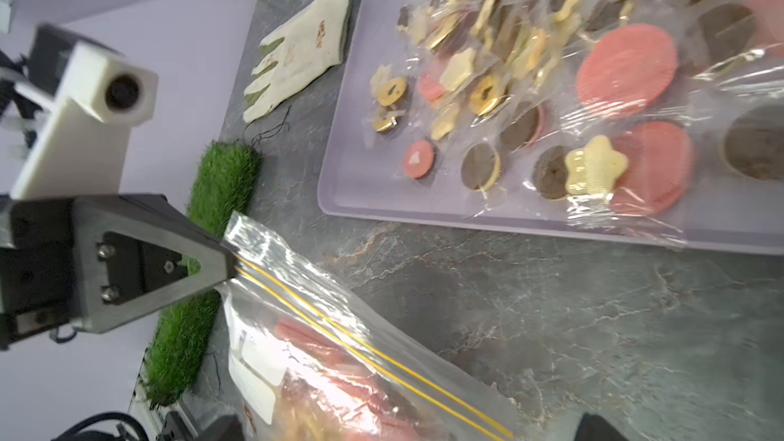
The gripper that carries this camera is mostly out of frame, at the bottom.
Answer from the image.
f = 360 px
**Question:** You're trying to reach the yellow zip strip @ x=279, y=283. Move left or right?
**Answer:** Looks like left.

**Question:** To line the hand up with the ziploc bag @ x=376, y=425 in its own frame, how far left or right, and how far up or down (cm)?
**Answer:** It's 1.4 centimeters to the left and 6.2 centimeters down.

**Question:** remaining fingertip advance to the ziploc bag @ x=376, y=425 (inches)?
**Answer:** Roughly 2.0 inches.

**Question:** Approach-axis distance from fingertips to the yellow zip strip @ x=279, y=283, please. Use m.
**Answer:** 0.083 meters along the approach axis.

